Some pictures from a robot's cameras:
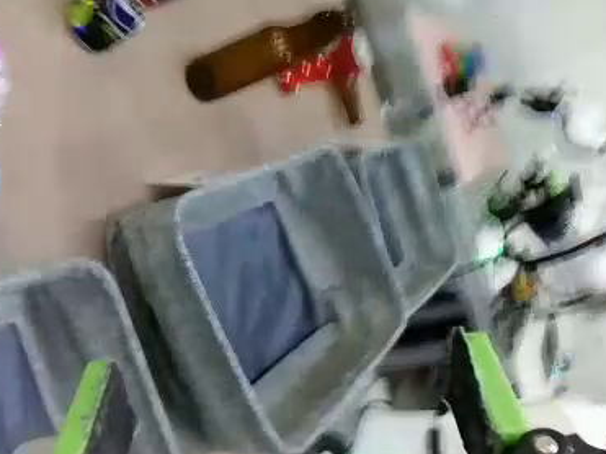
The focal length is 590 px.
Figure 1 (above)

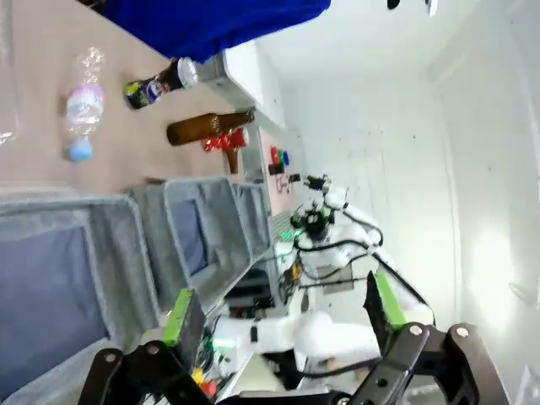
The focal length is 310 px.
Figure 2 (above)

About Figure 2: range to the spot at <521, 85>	164.2 cm
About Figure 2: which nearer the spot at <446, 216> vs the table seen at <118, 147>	the table seen at <118, 147>
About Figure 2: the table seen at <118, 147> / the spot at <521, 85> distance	263.1 cm
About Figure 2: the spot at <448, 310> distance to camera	302.6 cm
